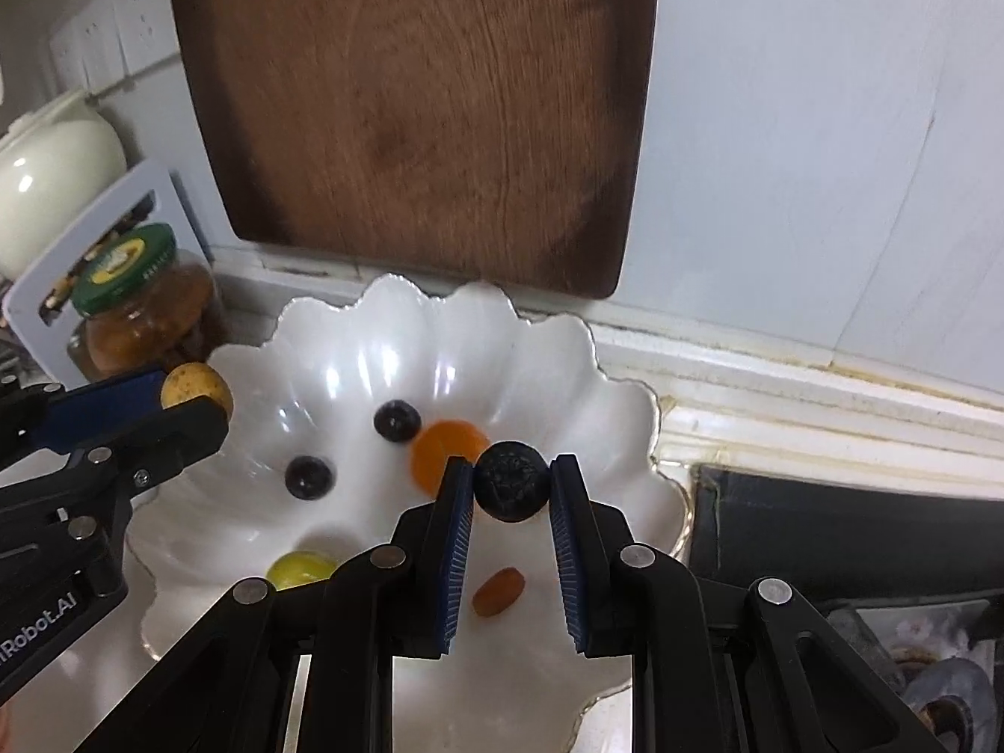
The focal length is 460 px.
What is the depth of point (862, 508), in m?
0.222
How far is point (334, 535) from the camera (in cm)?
23.3
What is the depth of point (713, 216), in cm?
21.4
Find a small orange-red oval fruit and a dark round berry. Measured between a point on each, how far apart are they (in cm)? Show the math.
Small orange-red oval fruit: pixel (499, 591), depth ≈ 20.1 cm
Dark round berry: pixel (513, 481), depth ≈ 11.4 cm
Difference in the image plane ≈ 8.5 cm
Depth difference = 20.1 − 11.4 = 8.7 cm
Total distance = √(difference in the image plane² + depth difference²) = √(8.5² + 8.7²) = 12.2 cm
